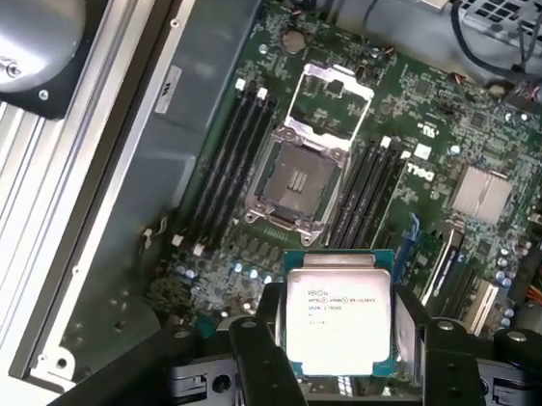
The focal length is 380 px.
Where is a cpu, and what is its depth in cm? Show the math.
Pixel: (338, 320)
Opposite edges: (337, 251), (337, 375)
Size in the image = 375 - 251 = 124 px
Physical size ≈ 4.9 cm
Depth = focal length * physical size / size in the image = 380 * 4.9 / 124 = 15.0 cm
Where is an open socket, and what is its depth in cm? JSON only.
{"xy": [294, 179], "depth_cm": 34.3}
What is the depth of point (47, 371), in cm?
19.9
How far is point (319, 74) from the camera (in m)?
0.31
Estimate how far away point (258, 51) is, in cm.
34.2
